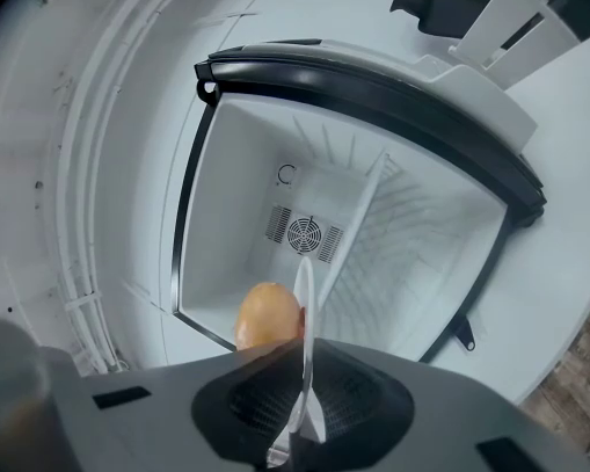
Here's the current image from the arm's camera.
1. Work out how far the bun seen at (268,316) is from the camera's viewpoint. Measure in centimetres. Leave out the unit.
13.4
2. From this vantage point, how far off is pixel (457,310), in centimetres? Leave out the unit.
16.9
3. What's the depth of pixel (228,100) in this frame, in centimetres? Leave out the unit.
21.0
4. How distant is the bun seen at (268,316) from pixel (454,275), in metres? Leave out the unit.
0.262
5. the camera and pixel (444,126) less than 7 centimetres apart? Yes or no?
no
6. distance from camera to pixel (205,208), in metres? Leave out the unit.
0.273
